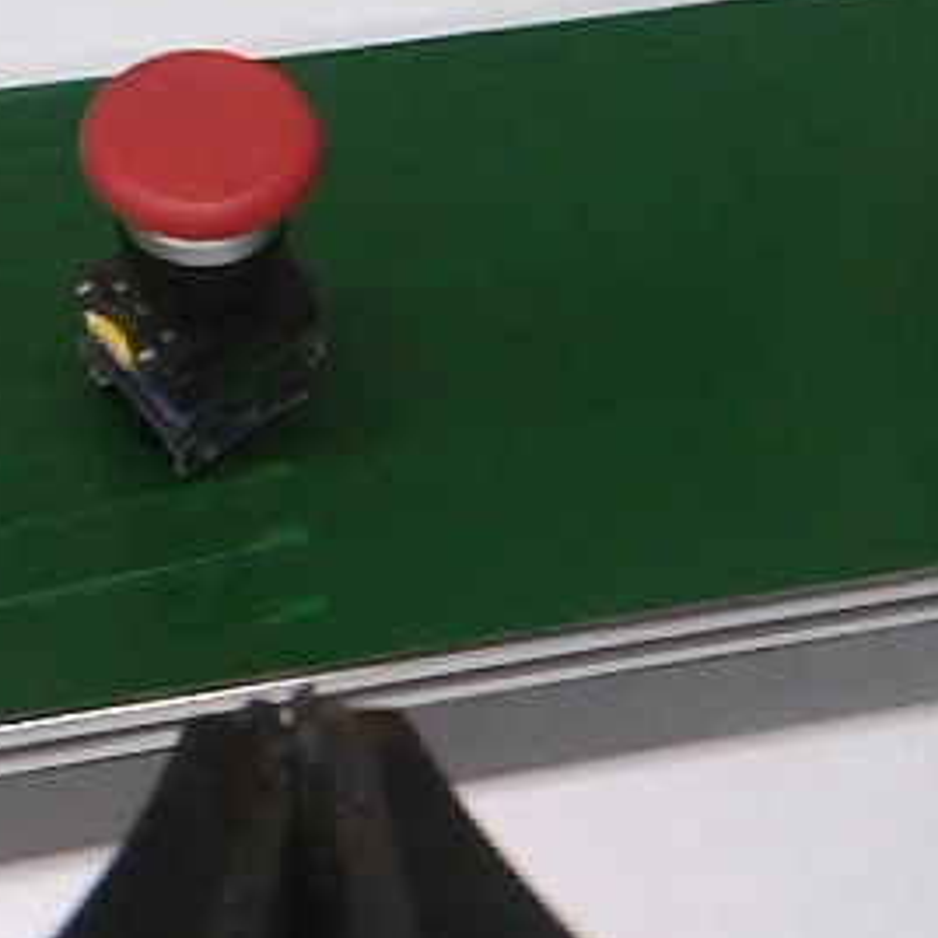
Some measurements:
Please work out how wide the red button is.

3.8 cm.

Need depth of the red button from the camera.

27.5 cm.

